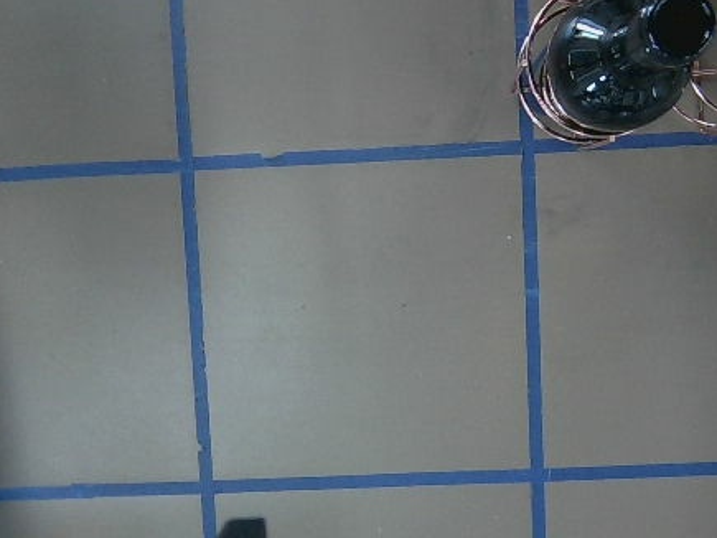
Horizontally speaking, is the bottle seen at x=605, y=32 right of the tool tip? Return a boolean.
True
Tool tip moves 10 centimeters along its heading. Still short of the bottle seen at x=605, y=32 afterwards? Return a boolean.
True
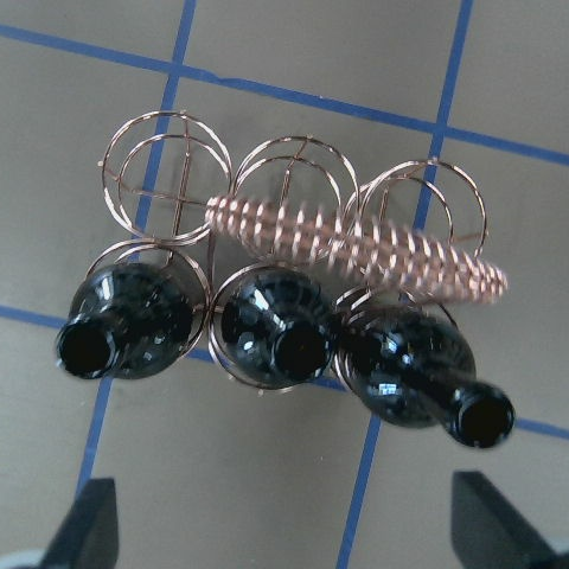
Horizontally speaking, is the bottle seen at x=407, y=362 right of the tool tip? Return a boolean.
True
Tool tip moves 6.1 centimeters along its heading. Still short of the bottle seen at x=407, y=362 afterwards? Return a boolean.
True
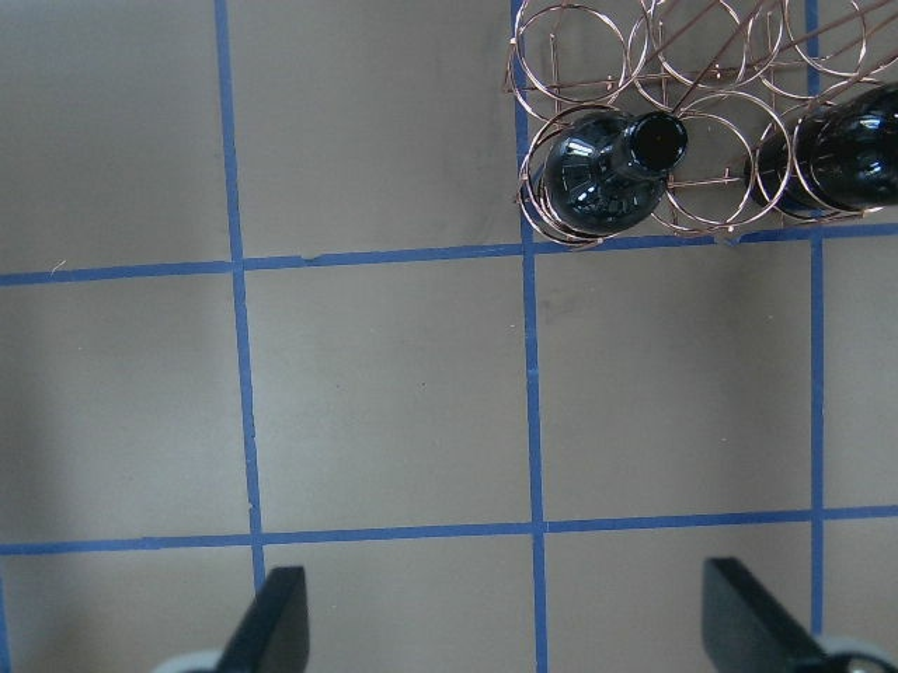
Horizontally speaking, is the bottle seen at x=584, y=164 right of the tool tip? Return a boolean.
True
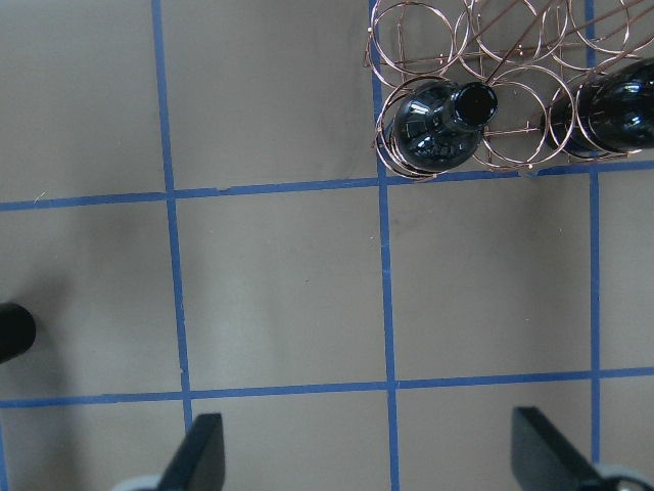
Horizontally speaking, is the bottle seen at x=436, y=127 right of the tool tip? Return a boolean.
True
